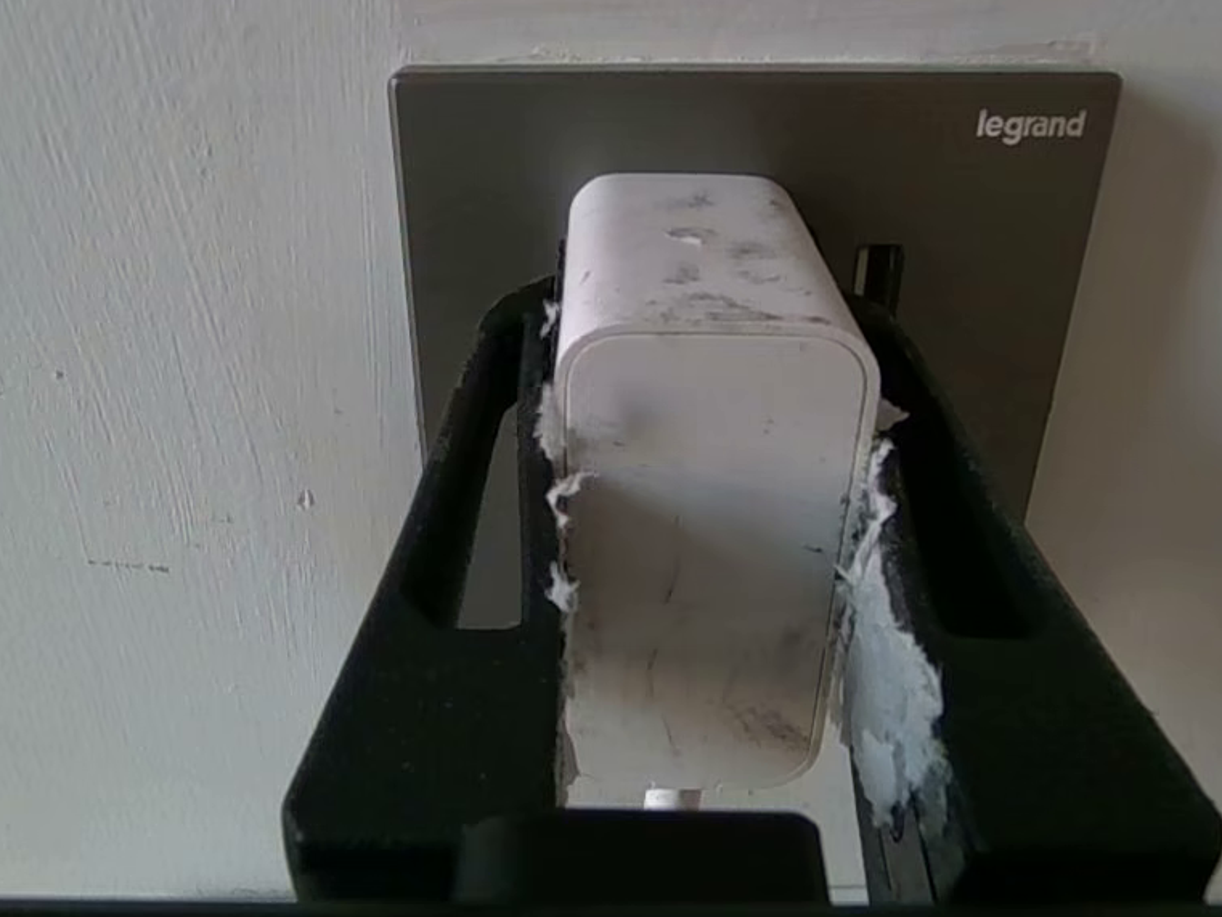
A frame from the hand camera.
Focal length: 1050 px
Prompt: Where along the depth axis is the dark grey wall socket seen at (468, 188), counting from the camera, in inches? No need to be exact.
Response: 5 in.

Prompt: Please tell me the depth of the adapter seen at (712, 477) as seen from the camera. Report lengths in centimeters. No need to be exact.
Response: 10 cm.

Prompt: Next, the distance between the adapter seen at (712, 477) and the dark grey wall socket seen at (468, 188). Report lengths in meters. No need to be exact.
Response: 0.05 m.

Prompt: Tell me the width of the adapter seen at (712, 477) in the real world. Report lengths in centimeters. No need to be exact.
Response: 3 cm.

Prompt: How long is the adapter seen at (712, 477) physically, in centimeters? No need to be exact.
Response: 7 cm.

